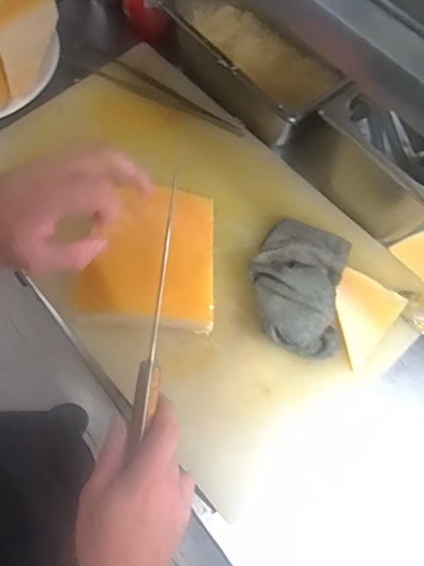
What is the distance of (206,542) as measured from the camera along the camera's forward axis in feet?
4.365

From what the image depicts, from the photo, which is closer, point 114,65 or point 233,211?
point 233,211

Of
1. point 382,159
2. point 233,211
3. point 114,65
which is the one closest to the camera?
point 382,159

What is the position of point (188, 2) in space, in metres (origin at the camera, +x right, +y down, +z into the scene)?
(-0.033, -0.395, 0.685)

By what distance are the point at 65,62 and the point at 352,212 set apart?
0.464 m

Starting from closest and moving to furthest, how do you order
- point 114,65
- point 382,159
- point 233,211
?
1. point 382,159
2. point 233,211
3. point 114,65

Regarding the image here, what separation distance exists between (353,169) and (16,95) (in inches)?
18.25

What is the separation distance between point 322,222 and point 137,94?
0.312m

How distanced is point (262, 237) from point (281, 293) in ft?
0.288

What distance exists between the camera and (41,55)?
65.9 centimetres

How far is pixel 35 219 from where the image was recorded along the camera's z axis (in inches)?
13.31

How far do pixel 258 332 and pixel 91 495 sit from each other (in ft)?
0.840

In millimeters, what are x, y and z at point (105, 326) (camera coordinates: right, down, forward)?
(-120, 48, 557)

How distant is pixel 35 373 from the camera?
55.98 inches

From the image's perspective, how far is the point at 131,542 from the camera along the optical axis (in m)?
0.353

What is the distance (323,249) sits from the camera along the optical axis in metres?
0.597

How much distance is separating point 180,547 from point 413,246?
1048 mm

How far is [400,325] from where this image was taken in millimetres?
590

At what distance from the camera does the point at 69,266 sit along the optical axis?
13.80 inches

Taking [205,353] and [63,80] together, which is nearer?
[205,353]

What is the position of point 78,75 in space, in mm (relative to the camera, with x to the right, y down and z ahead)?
(-196, -306, 701)

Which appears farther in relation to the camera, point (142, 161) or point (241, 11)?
point (241, 11)

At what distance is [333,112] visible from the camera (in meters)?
0.577
